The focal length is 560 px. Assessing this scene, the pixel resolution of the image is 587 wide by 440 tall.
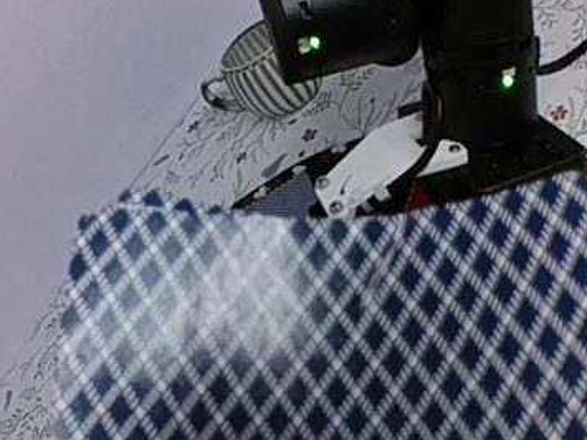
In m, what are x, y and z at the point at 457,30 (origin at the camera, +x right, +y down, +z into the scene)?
(0.071, -0.081, 0.227)

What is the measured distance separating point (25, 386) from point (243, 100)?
38.7cm

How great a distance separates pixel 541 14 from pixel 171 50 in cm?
43.7

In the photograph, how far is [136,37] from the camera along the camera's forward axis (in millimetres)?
634

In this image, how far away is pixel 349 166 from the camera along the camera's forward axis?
0.934ft

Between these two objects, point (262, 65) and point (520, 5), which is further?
point (262, 65)

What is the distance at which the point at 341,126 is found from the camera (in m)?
0.513

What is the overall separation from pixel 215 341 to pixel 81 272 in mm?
17

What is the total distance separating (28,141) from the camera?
1.871 feet

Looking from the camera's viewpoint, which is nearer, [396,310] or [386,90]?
[396,310]

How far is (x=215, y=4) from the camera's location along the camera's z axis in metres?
0.701

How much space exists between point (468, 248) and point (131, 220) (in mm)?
38

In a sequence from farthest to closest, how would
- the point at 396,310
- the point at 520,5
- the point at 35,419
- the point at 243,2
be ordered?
the point at 243,2 > the point at 35,419 > the point at 520,5 > the point at 396,310

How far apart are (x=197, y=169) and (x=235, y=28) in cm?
24.1

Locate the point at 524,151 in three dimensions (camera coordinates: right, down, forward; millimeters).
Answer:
(113, -33, 259)

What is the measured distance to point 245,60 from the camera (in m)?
0.571

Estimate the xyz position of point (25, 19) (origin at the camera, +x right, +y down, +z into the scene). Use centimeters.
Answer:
(-29.1, -21.6, 53.8)

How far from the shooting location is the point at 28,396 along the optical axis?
1.758 feet

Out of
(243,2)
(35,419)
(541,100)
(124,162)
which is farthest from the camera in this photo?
(243,2)

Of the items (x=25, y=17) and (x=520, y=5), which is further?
(x=25, y=17)

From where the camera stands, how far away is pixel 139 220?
6.4cm

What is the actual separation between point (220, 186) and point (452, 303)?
51.5 centimetres

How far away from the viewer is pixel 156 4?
0.644 metres
